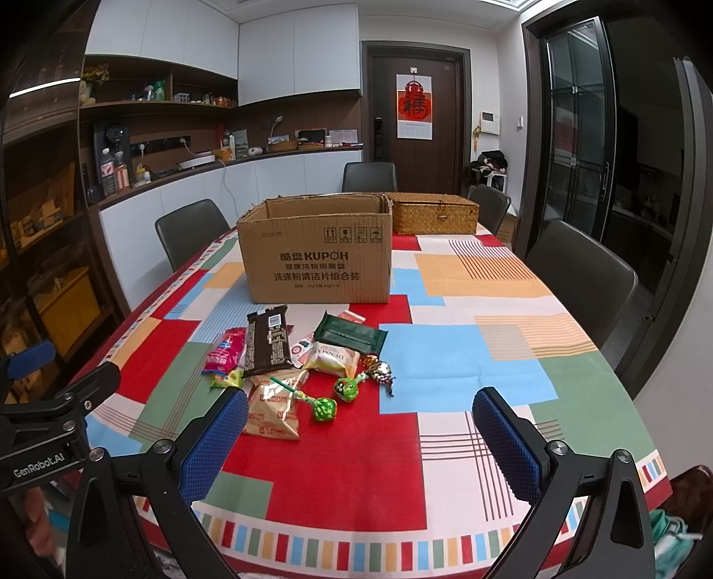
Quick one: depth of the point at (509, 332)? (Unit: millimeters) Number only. 371
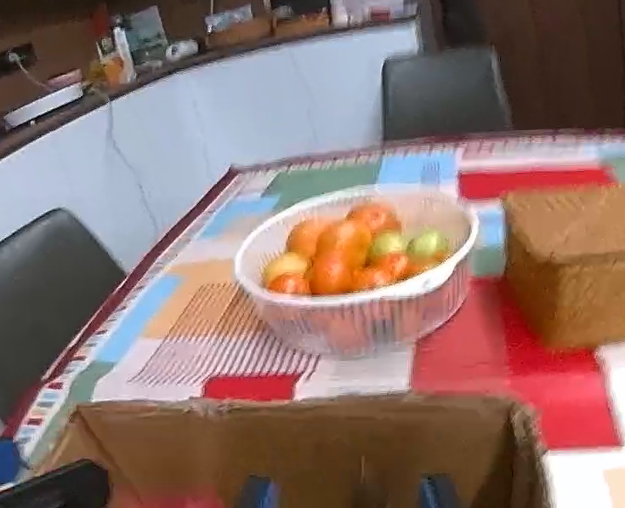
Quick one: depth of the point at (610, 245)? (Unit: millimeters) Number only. 393
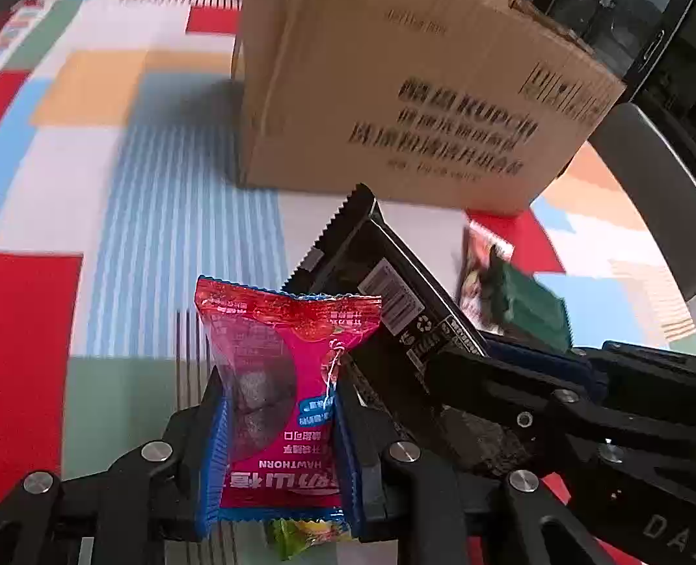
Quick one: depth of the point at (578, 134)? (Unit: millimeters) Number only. 235
